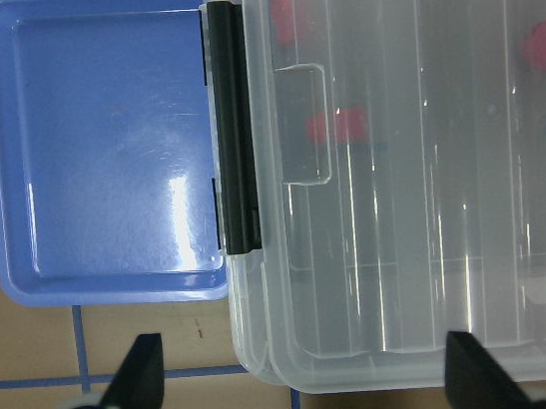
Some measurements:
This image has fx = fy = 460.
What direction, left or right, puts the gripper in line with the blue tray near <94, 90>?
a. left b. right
a. left

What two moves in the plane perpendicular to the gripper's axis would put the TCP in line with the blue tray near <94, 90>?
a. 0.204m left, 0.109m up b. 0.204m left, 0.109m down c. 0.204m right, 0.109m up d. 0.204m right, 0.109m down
a. 0.204m left, 0.109m up

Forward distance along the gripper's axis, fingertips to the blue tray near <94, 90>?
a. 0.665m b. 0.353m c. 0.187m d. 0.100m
b. 0.353m

